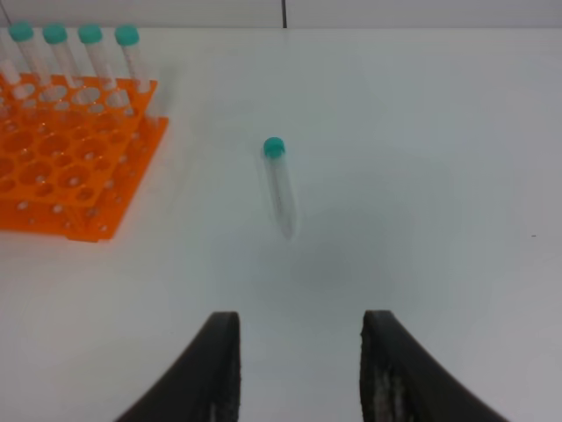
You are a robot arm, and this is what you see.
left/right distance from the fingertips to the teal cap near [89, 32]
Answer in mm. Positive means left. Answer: +162
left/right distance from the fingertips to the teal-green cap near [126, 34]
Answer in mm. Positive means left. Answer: +128
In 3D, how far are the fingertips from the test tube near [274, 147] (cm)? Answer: 41.8
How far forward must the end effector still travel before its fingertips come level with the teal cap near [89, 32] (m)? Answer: 0.410
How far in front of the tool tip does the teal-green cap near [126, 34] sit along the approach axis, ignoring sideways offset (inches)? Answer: 15.9
